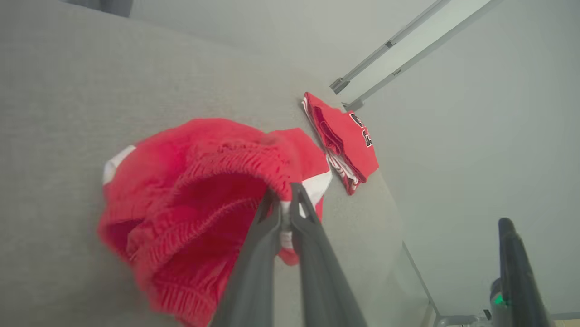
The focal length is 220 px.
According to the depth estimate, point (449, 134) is 91 centimetres from the camera.
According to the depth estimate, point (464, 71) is 85 centimetres from the camera.
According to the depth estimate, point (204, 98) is 27 centimetres from the camera.
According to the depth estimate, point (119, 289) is 14 centimetres from the camera.
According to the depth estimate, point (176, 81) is 25 centimetres from the camera.
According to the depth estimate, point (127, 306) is 14 centimetres from the camera.
